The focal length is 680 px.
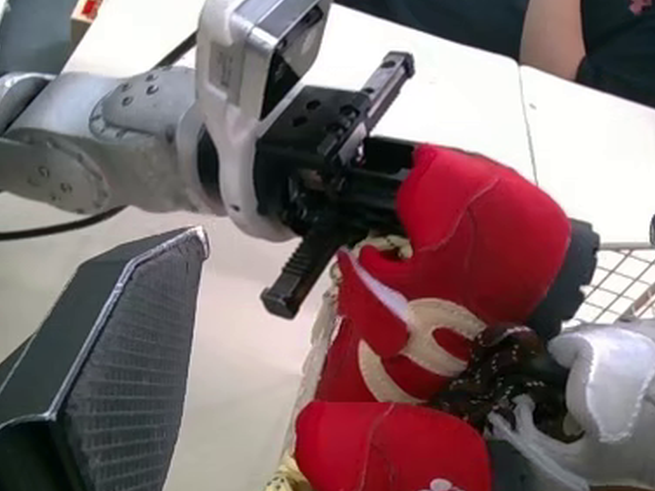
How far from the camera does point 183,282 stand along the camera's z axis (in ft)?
0.33

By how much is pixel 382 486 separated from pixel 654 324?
9.7 centimetres

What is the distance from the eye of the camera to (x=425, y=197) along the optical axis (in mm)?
208

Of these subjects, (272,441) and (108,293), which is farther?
(272,441)

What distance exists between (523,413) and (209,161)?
15.4 centimetres

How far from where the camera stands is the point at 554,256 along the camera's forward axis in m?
0.20

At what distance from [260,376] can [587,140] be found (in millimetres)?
413

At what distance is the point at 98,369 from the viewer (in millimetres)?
71

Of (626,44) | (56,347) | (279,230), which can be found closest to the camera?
(56,347)

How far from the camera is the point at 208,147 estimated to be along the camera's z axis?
276mm

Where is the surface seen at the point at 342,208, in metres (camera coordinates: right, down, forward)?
(0.006, -0.014, 0.254)

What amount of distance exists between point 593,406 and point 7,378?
16.8 cm

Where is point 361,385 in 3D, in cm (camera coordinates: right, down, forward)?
(1.2, 4.6, 22.9)

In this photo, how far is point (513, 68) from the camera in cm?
67.4

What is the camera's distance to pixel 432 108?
1.960 ft

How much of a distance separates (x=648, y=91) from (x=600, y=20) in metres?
0.12

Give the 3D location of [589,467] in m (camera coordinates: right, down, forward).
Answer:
(0.081, 0.068, 0.207)

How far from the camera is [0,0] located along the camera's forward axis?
138.7 centimetres

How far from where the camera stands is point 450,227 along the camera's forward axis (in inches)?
7.92

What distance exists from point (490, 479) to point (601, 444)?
0.04 meters

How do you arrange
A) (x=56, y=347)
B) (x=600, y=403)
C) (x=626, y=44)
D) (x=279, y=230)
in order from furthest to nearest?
(x=626, y=44) > (x=279, y=230) > (x=600, y=403) > (x=56, y=347)

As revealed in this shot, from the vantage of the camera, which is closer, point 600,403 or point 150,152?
point 600,403
